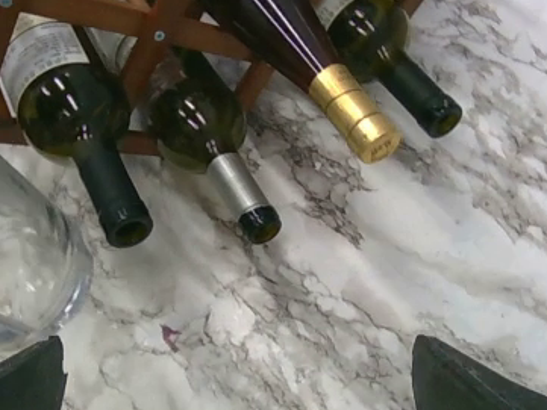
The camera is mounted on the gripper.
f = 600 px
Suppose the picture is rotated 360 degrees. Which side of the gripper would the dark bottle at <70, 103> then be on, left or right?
left
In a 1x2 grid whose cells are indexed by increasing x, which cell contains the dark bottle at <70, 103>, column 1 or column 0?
column 0
